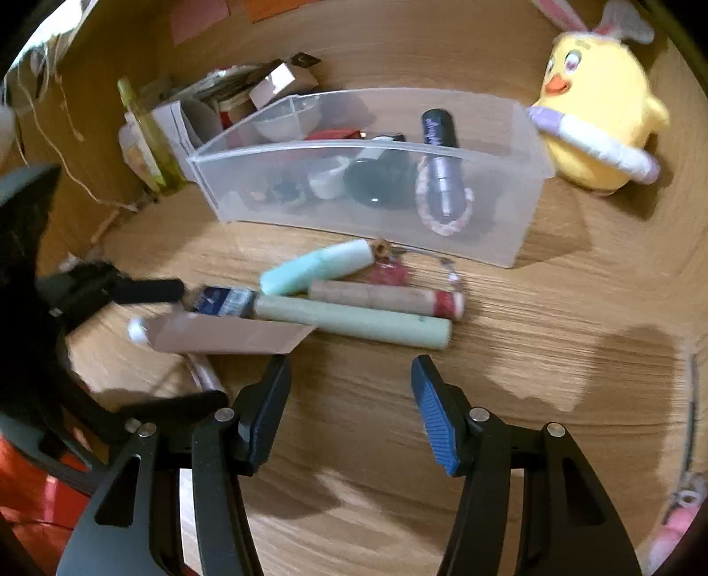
Quick one: depth of point (352, 196)? In millimetres, please. A rough figure will do.
Roughly 160 mm from the viewpoint.
What's the depth to point (165, 295)? In millimetres, please. A rough figure will do.
About 161 mm from the camera.
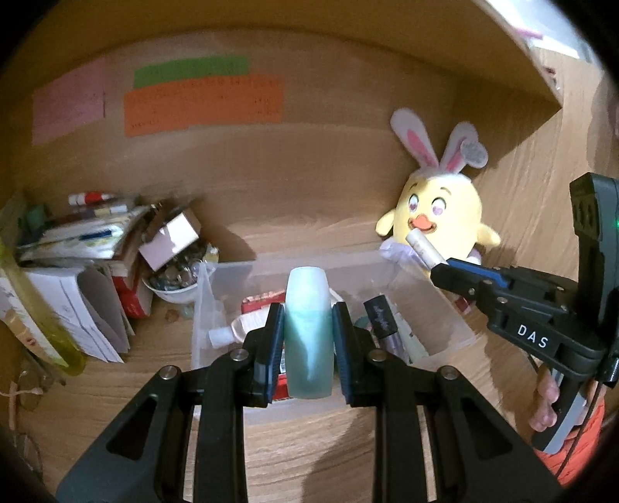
Quick one: depth of point (369, 103)? In millimetres, please. A rough figure will do.
Roughly 292 mm from the viewpoint.
What's the depth to point (471, 87)? In millimetres, please. A rough figure will do.
About 272 mm from the camera.
